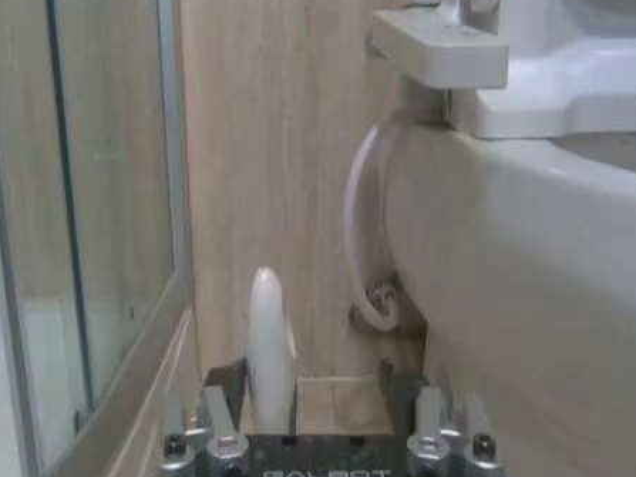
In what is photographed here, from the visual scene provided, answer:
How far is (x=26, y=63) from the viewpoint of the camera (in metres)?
0.408

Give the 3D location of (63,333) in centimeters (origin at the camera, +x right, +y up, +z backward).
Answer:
(-26.5, -7.4, -46.7)

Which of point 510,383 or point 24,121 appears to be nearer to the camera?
point 24,121

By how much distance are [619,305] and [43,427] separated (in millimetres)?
479

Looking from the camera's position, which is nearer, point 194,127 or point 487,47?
point 487,47

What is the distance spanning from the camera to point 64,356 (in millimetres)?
465

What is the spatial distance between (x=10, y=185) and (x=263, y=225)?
0.512 m

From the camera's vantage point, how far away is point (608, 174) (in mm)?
343

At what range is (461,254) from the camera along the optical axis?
484mm

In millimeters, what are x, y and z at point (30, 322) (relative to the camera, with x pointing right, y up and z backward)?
(-262, -57, -408)

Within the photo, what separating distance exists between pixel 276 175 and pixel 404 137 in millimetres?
309

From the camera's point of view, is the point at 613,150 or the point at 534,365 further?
the point at 613,150

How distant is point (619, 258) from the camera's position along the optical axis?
0.313 meters

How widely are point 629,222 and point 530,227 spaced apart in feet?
0.269

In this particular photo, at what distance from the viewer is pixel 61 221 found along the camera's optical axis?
1.556 feet

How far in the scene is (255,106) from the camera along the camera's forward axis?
82.8 centimetres

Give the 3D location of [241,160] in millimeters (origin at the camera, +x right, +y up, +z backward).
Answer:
(-142, 107, -839)

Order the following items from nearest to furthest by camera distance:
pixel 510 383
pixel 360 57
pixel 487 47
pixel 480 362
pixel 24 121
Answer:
pixel 487 47, pixel 24 121, pixel 510 383, pixel 480 362, pixel 360 57

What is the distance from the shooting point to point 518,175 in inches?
15.50

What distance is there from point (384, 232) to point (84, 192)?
402 millimetres

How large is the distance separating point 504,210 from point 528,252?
0.126 ft

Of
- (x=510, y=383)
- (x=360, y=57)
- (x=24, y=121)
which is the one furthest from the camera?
(x=360, y=57)

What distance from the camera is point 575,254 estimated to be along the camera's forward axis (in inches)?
13.53
